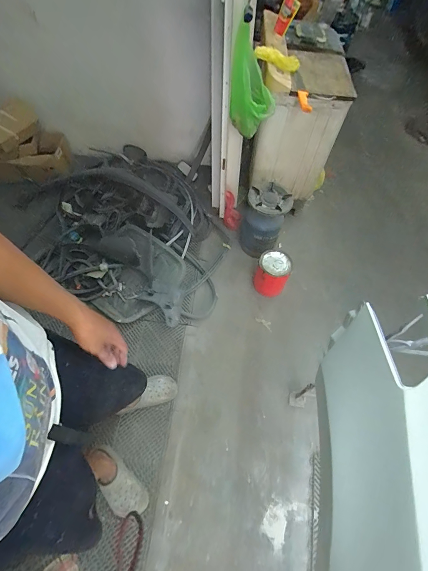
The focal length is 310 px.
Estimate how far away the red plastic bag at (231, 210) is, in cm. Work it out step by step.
Opposite edges: (231, 192), (229, 229)
True span ≈ 21.7 cm
Span in the image = √((231 − 229)² + (229 − 192)²) = 37 px
Depth = focal length × true span ÷ span in the image = 310 × 21.7 ÷ 37 = 181.8 cm
